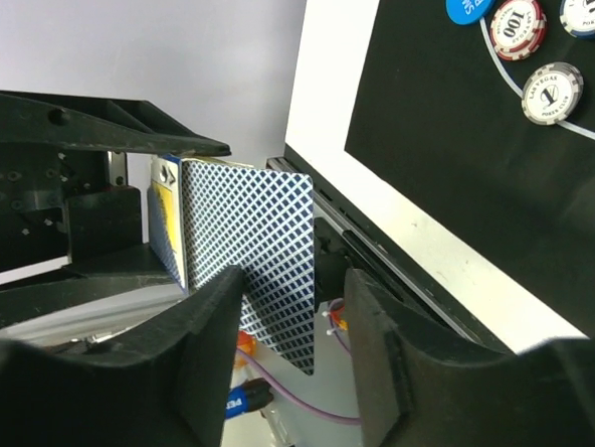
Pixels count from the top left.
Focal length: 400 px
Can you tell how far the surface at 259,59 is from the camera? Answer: roughly 63 cm
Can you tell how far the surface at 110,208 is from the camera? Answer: roughly 25 cm
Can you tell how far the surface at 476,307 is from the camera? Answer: roughly 37 cm
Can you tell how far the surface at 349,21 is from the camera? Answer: roughly 49 cm
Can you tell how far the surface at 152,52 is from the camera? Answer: roughly 55 cm
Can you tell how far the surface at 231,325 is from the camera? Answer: roughly 11 cm
